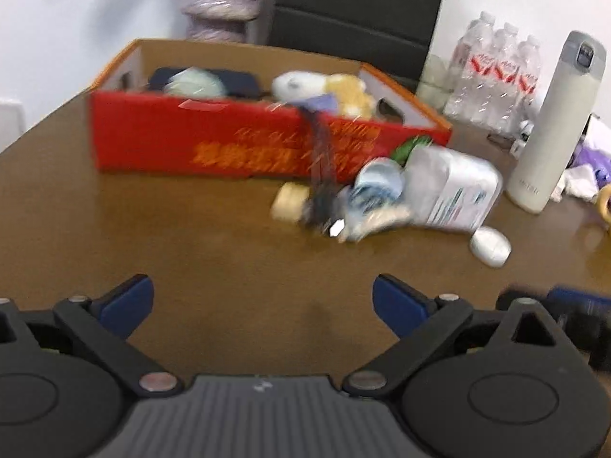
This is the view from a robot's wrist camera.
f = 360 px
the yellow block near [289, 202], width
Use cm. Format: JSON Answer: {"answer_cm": 2.2}
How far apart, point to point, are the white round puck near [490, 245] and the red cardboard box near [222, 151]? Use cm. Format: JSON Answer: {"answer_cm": 24.6}
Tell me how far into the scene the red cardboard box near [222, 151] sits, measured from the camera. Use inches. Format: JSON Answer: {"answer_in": 11.1}
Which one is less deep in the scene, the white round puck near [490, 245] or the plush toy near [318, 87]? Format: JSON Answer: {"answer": "white round puck"}
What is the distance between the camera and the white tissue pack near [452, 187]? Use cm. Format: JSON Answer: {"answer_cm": 26.0}
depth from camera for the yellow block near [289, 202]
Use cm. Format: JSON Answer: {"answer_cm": 26.9}
